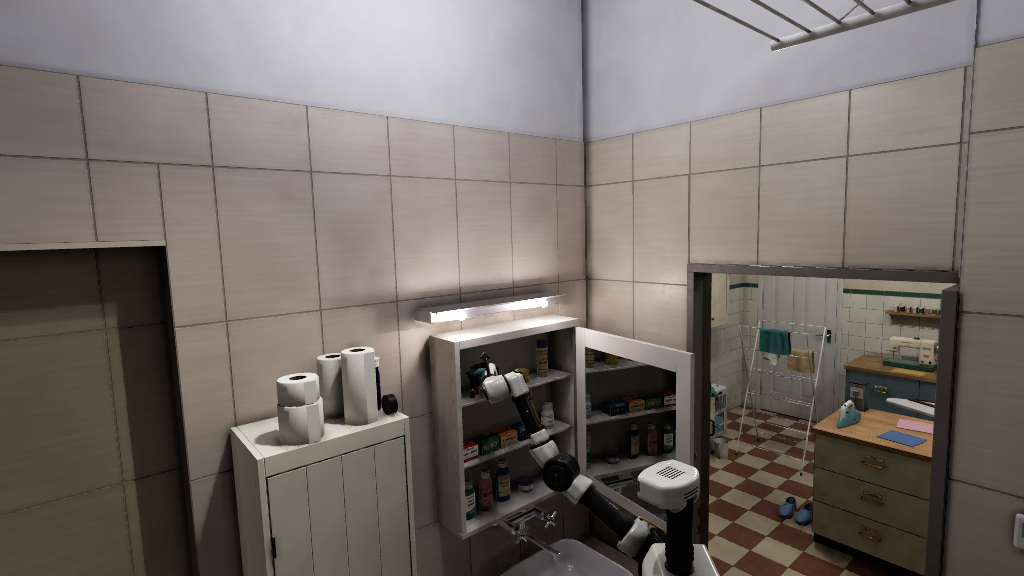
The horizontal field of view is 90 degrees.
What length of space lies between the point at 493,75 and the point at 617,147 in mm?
589

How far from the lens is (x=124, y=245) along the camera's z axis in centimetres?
124.3

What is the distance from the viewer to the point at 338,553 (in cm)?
135.1

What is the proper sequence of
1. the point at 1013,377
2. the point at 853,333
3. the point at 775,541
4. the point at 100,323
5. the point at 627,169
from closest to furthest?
the point at 1013,377, the point at 100,323, the point at 627,169, the point at 775,541, the point at 853,333

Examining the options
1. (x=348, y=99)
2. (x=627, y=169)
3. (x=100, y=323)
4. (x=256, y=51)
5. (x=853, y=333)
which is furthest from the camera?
(x=853, y=333)

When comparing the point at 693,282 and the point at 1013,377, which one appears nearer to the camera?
the point at 1013,377

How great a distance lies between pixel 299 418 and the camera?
127.3 centimetres

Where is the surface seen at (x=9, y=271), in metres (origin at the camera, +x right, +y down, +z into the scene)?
(-1.174, -0.039, 1.204)

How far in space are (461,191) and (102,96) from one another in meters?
1.020

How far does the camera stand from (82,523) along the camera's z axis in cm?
131.9

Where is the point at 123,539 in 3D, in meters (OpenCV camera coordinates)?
(-1.038, 0.672, 1.377)

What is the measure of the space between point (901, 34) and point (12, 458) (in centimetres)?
250.3

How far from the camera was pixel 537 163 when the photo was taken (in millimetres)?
2089

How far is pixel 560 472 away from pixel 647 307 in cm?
85.5

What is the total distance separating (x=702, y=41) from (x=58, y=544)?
2422 mm

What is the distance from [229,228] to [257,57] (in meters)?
0.475

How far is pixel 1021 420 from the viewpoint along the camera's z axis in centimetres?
115.6

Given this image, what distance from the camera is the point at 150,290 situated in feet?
4.531

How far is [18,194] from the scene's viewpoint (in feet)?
3.671

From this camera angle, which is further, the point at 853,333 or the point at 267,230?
the point at 853,333

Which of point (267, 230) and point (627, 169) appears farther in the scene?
point (627, 169)

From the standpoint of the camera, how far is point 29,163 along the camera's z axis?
44.37 inches

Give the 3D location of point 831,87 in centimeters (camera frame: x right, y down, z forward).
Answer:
(95.1, -59.7, 153.4)
